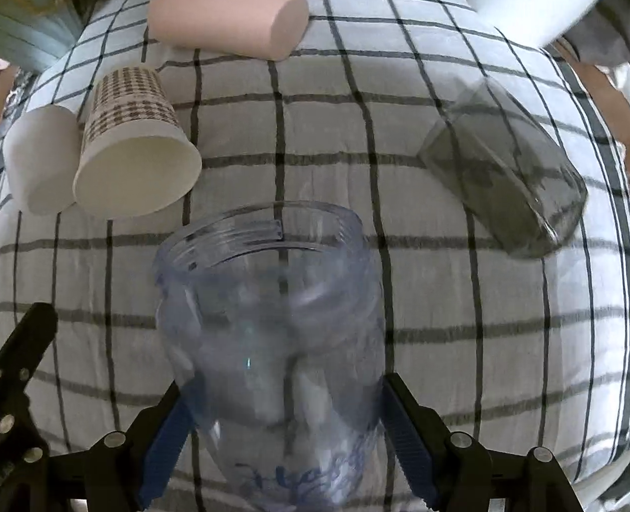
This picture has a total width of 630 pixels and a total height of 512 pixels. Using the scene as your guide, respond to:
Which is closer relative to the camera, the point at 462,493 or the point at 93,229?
the point at 462,493

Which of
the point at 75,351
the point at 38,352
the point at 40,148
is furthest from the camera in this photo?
the point at 75,351

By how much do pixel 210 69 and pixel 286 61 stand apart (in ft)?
0.19

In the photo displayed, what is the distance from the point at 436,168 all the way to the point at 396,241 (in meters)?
0.06

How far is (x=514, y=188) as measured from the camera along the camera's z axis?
13.0cm

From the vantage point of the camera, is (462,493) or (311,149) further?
(311,149)

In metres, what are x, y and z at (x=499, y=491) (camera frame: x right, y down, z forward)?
(0.053, 0.060, 0.053)

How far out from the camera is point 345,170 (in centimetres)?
18.0

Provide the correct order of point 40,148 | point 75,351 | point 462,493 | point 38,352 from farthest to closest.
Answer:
1. point 75,351
2. point 40,148
3. point 38,352
4. point 462,493

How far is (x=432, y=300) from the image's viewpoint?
0.541ft

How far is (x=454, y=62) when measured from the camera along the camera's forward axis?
0.20 meters

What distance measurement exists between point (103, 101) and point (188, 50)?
0.12 metres

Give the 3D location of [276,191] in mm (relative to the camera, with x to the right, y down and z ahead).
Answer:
(-22, -38, 178)

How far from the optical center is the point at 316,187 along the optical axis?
0.18m

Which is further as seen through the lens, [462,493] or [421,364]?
[421,364]

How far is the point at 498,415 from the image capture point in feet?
0.49

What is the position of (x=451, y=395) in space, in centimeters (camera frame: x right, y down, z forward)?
(8.2, 7.7, 15.4)

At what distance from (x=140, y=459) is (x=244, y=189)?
15.3 cm

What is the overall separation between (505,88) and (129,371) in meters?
0.35

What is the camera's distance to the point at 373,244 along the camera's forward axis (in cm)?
17.1

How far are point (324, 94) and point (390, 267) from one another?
0.12 m

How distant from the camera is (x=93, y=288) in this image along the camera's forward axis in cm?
16.9

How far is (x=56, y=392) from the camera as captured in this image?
15.3 centimetres
